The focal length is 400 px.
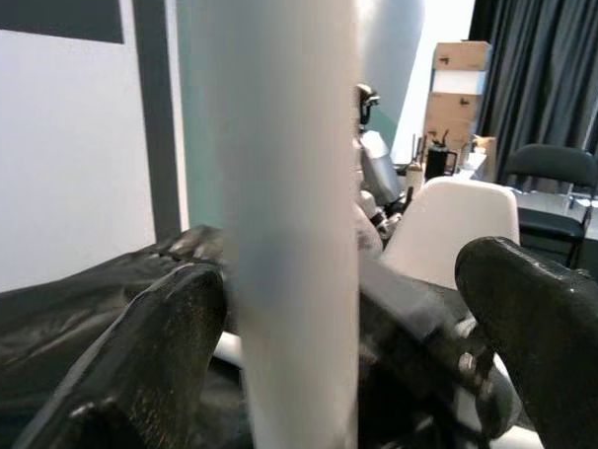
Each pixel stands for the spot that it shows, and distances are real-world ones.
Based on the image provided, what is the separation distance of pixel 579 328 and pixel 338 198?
0.047 meters

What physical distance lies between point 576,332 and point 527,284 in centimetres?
1.5

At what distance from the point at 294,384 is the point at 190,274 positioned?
0.034 m

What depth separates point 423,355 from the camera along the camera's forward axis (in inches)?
5.68

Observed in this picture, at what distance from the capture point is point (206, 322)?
84 millimetres

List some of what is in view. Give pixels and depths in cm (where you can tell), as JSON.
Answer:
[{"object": "leg", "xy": [287, 218], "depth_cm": 8.0}, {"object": "white chair", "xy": [451, 229]}]

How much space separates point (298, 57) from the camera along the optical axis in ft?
0.230

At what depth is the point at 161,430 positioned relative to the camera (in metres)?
0.064

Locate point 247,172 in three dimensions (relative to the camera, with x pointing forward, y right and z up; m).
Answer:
(0.077, -0.010, 0.010)

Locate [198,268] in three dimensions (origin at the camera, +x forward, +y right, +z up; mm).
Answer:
(90, -22, -10)

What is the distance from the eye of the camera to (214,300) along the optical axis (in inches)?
3.47

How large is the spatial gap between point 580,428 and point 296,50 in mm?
77

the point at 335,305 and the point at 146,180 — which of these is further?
the point at 146,180

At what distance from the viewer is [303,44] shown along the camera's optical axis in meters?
0.070

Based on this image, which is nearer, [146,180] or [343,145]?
[343,145]

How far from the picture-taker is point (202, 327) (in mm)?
82

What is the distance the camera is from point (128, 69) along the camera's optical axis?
1.969 feet
